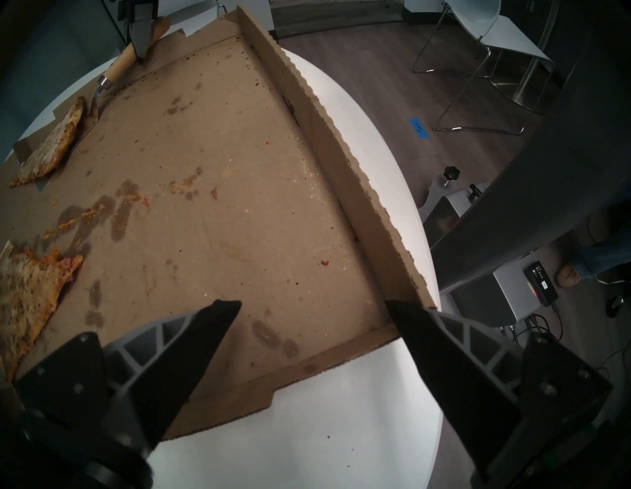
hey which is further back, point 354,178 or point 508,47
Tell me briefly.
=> Probably point 508,47.
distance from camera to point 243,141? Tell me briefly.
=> Depth: 21.1 cm.
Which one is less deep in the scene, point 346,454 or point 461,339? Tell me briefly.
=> Point 461,339, by the look of it.
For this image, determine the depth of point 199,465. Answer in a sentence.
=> The camera is 12.0 cm from point 199,465.
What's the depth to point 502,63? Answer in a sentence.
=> It's 141.7 cm away.
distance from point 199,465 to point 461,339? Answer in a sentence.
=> I get 16.7 cm.
